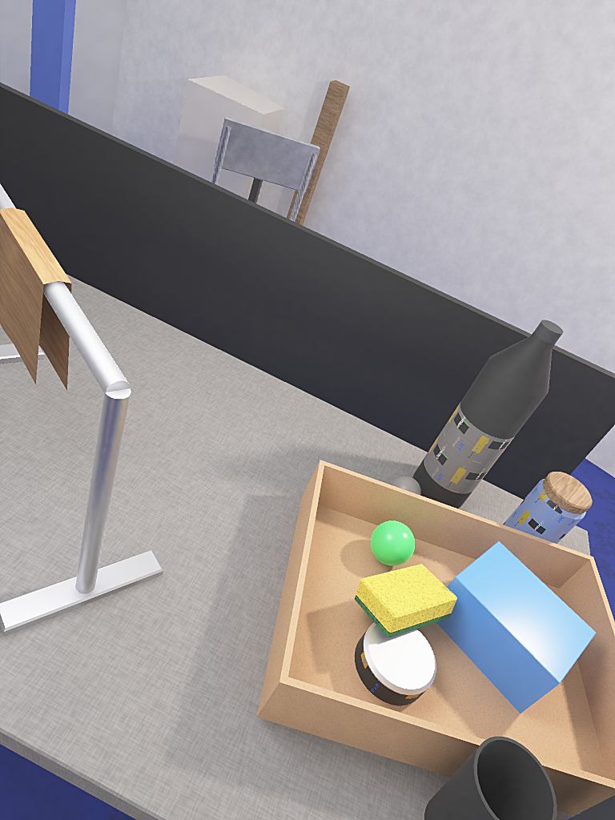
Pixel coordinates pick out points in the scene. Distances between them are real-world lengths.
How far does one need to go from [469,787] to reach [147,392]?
626 mm

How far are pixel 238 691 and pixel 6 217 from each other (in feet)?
1.661

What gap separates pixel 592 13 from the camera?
2271 mm

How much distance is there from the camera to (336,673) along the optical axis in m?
0.609

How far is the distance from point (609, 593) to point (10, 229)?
2398mm

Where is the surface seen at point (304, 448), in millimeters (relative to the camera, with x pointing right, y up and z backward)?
(-4, -58, -869)

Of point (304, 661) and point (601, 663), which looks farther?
point (601, 663)

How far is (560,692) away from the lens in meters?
0.686

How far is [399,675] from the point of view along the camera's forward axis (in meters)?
0.592

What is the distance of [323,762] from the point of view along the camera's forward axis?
540 mm

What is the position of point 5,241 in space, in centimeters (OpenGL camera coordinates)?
(-28.5, 15.9, -53.9)

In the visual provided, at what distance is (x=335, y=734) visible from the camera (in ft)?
1.806

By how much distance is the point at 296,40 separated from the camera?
2988 millimetres

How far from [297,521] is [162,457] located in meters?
0.198

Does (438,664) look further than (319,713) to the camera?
Yes

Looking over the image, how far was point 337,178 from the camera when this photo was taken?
3.140m

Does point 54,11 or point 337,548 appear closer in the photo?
point 337,548
